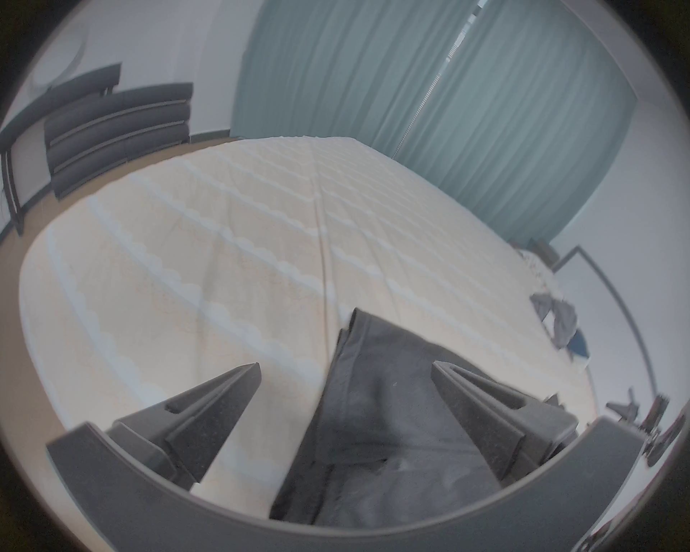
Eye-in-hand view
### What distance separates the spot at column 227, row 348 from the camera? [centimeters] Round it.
About 12cm

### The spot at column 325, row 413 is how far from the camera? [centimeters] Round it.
About 11cm

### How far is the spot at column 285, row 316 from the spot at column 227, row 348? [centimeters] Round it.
About 5cm

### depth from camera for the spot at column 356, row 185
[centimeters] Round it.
About 43cm

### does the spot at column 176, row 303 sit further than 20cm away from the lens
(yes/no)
No

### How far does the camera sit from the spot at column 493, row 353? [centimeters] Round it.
About 24cm

